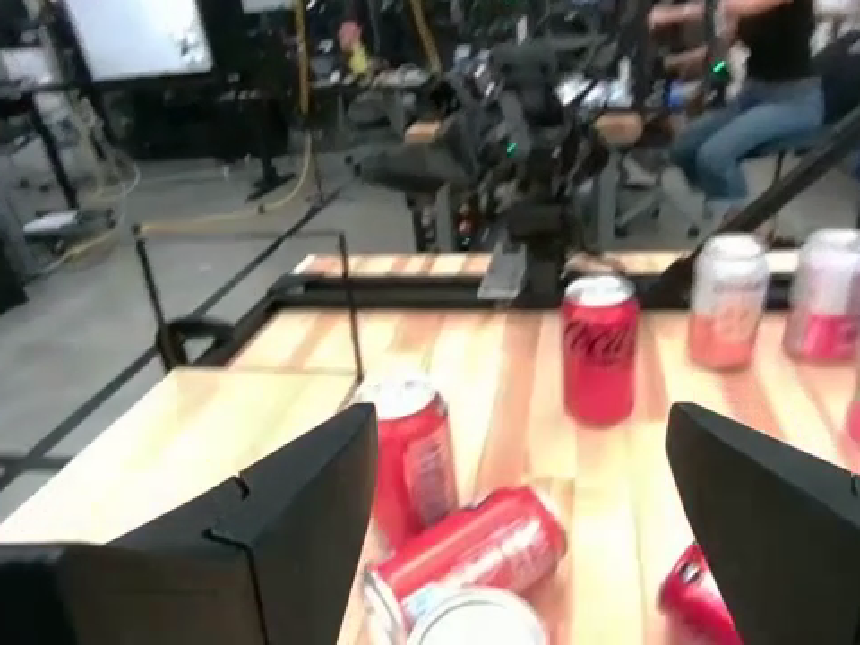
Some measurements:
[request] Check the length of the red can at 601,305.
[1] 20.4 centimetres
[2] 13.6 centimetres
[reply] 2
[request] I need the width of the red can at 601,305.
[1] 8.6 centimetres
[2] 6.1 centimetres
[reply] 2
[request] Please compare the red can at 601,305 and the red canned beverage at 835,276 and say which is nearer to the camera.
[1] the red can
[2] the red canned beverage
[reply] 1
